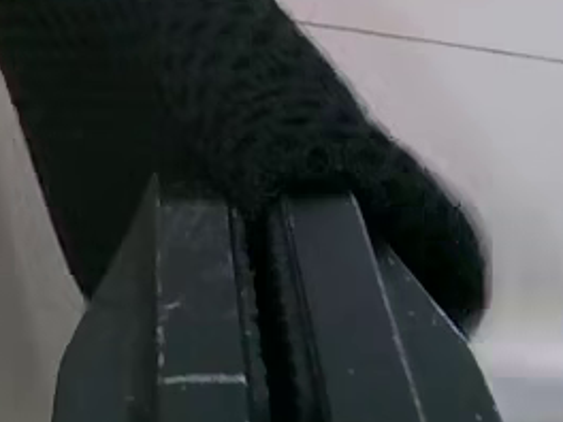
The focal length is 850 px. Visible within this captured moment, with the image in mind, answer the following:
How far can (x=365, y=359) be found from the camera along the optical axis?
0.214 feet

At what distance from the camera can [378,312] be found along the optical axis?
0.224 feet

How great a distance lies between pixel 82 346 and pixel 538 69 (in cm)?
40.9

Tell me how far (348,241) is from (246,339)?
0.014 m

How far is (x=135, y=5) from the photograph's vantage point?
0.337ft

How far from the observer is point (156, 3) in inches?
3.97

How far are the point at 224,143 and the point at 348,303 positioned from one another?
0.072 ft

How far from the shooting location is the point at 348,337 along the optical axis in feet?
0.217

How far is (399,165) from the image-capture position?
0.085 meters

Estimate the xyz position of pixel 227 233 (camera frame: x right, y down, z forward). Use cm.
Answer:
(-0.5, 0.2, 7.3)

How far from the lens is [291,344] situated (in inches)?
2.60

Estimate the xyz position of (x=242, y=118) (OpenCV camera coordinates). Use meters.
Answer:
(-0.004, -0.009, 0.083)

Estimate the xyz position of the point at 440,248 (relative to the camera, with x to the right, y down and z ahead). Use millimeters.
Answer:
(15, 3, 88)

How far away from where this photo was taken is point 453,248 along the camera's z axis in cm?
8.9

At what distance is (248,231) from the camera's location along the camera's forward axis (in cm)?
7.6
